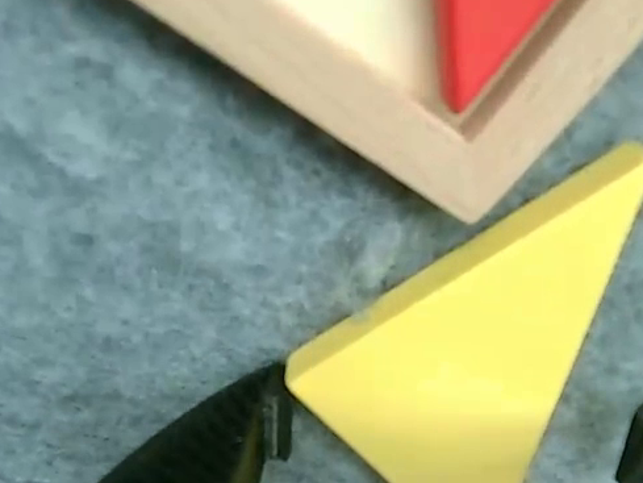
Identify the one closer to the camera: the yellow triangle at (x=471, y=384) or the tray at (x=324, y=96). tray
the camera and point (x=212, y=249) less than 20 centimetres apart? Yep.
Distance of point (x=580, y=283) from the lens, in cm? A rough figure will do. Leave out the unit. 9
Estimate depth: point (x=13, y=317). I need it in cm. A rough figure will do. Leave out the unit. 11
